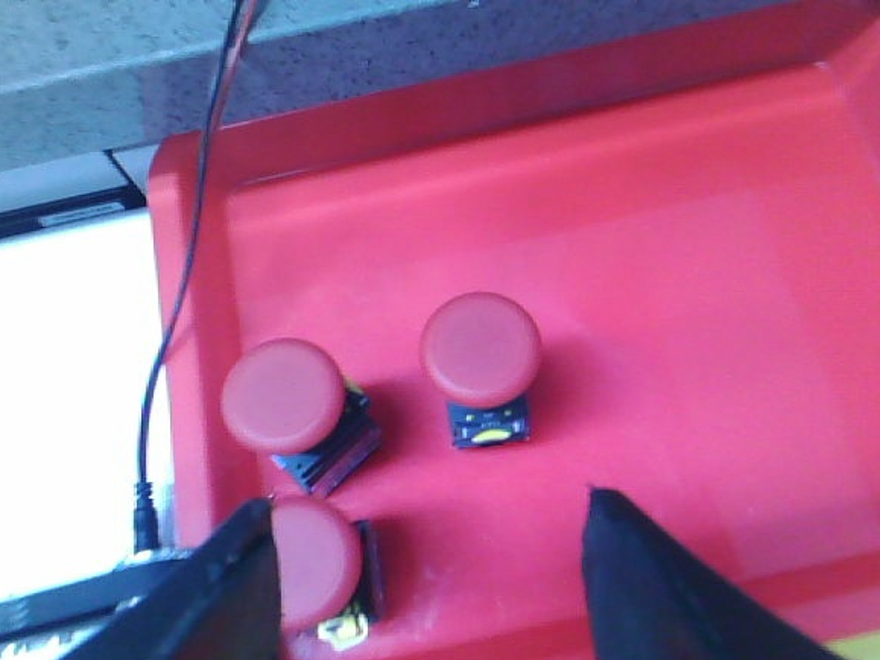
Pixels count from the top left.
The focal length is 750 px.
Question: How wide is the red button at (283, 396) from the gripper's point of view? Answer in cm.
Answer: Around 3.8 centimeters, I'd say.

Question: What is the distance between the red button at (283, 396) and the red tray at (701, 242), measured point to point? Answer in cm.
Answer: Somewhere around 19.5 centimeters.

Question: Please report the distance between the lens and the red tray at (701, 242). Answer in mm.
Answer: 321 millimeters.

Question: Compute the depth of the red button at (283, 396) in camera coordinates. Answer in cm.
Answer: That's 23.1 centimeters.

